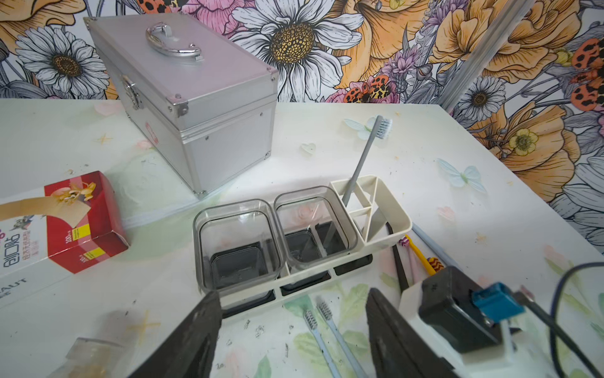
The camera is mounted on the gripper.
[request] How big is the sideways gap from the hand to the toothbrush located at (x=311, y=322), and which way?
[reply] right 2.0 cm
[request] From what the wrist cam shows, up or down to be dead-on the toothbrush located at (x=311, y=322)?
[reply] down
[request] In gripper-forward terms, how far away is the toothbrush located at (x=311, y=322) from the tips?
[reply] around 9.8 cm
